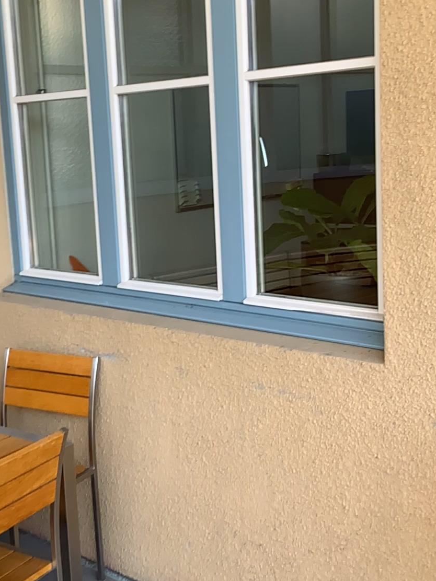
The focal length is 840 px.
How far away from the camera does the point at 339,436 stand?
2477 mm

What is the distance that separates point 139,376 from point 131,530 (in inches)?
24.1

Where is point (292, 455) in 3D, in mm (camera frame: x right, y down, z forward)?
(227, 504, 2603)

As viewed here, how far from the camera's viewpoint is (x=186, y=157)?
4554 mm

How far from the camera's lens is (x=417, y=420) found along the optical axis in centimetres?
230

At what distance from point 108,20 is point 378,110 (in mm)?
1240

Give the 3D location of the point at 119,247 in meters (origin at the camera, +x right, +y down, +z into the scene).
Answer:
(-0.38, -0.16, 3.21)

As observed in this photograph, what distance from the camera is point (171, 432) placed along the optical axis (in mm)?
2931

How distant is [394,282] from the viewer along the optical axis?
2.27m

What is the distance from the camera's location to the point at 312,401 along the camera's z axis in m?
2.52

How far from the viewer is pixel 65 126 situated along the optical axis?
3.97m

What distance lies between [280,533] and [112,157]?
4.70 feet

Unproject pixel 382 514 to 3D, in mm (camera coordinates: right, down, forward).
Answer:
(464, 632, 2428)

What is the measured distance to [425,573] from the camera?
2.37m

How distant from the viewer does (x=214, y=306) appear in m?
2.83
